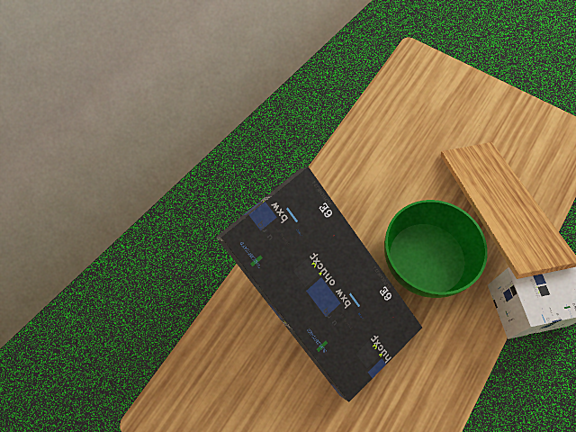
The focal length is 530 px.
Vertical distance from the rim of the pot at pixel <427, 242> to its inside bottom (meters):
0.043 meters
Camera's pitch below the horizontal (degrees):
66°
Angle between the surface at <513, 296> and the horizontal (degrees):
89°
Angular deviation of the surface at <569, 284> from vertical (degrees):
90°
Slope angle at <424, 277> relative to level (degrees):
0°
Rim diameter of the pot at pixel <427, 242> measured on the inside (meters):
0.111 meters
